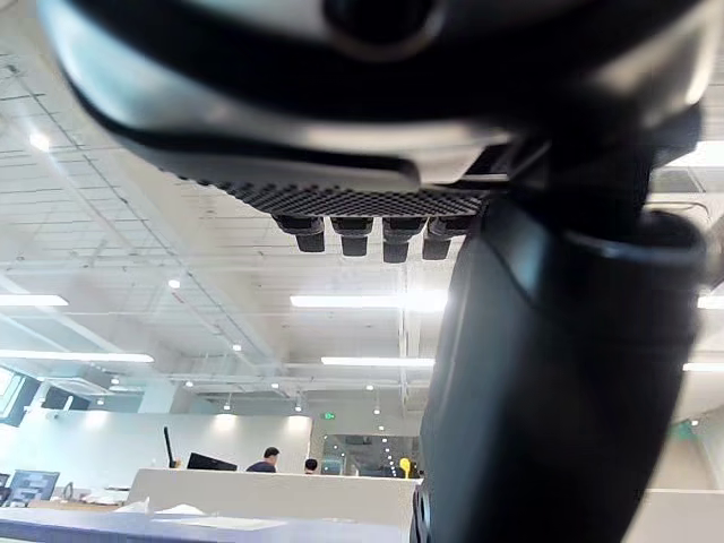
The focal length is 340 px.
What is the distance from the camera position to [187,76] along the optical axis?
42mm

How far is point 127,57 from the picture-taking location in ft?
0.13

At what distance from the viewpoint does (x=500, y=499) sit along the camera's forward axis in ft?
0.16

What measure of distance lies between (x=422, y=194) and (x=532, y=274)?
0.093 ft

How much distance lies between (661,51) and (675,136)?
0.038 ft

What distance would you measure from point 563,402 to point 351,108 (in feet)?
0.16

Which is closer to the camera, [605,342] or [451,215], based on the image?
[605,342]

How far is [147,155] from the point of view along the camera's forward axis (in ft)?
0.18

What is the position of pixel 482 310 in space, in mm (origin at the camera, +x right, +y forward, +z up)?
(16, 52, -3)

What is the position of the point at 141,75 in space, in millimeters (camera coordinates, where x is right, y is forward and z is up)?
(-29, 42, 27)

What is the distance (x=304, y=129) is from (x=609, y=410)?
5.6 cm

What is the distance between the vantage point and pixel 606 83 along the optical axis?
0.04 m

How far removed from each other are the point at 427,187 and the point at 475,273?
1.9 centimetres

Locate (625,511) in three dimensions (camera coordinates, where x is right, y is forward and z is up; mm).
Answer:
(35, 47, -31)

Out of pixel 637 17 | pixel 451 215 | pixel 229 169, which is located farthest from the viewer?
pixel 451 215

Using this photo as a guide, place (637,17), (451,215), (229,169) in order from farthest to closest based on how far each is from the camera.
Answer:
(451,215), (229,169), (637,17)

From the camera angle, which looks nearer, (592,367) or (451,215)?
(592,367)

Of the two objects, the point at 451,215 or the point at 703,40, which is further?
the point at 451,215

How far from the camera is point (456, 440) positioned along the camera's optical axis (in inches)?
2.17

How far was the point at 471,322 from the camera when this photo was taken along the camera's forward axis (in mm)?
54

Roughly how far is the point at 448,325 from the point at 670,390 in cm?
3.1

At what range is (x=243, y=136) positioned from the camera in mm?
49

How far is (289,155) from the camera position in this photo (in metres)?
0.05
